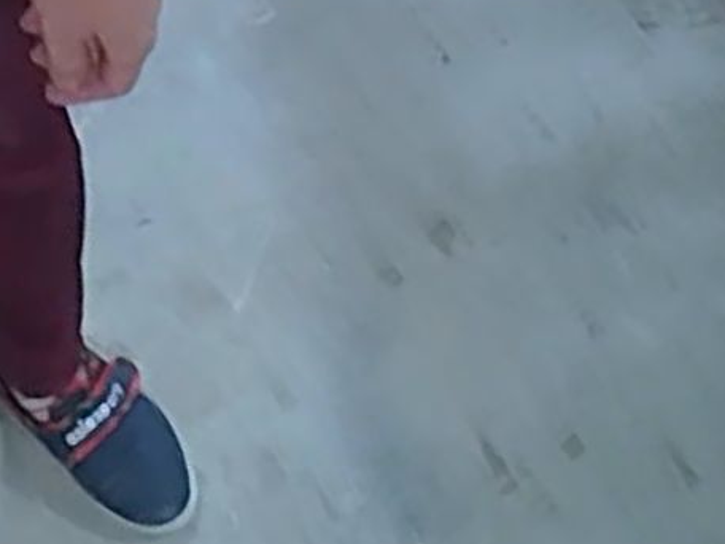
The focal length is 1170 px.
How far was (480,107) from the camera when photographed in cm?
121.6

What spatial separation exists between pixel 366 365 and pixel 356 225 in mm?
146

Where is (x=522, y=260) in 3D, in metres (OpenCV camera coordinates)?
(0.158, -0.012, 1.147)

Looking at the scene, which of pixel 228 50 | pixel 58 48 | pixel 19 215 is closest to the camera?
pixel 58 48

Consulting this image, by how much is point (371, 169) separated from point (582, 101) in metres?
0.237

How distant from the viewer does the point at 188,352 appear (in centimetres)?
113.1

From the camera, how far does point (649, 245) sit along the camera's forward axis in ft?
3.783

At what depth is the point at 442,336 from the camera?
1.113 meters

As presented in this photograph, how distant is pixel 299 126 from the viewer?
1229mm

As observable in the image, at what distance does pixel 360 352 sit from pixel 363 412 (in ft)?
0.199

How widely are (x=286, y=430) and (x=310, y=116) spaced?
337 millimetres

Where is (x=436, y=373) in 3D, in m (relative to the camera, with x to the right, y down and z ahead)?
(0.070, 0.095, 1.099)

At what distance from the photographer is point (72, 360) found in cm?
101.7

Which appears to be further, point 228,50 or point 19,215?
point 228,50

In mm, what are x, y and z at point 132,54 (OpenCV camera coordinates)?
(-116, -110, 612)

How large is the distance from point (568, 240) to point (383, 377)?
23.3cm

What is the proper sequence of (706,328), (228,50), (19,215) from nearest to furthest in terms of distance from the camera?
1. (19,215)
2. (706,328)
3. (228,50)

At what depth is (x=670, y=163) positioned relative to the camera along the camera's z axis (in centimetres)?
119.0

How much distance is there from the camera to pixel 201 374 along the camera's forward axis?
1122 millimetres

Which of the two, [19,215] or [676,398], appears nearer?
[19,215]

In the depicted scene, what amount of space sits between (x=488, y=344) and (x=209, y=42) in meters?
0.456

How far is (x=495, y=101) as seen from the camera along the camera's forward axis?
1.220 metres
